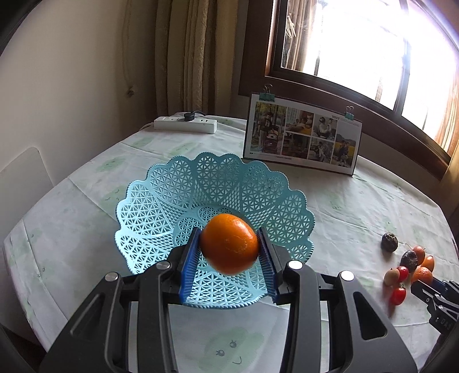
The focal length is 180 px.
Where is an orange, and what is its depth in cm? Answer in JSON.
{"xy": [228, 242], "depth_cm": 10.0}
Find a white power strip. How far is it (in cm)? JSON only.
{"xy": [168, 123], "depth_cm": 46.5}
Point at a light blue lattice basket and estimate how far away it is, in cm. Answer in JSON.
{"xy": [179, 196], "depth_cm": 24.7}
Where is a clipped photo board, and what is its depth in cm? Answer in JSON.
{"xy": [286, 131], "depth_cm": 35.1}
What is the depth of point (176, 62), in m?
0.613
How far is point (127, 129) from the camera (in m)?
0.692
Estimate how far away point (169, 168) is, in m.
0.241
